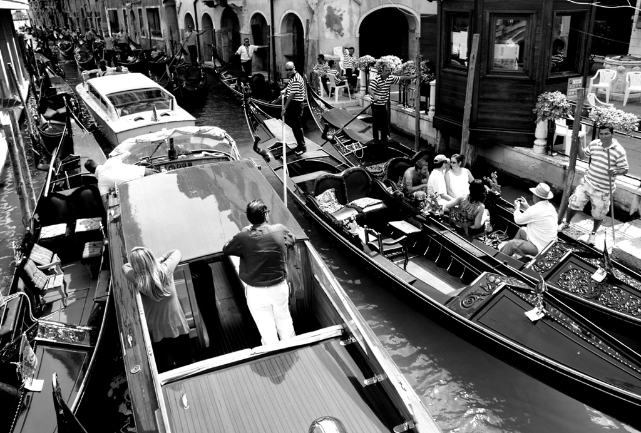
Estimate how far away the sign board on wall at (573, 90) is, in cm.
656.2
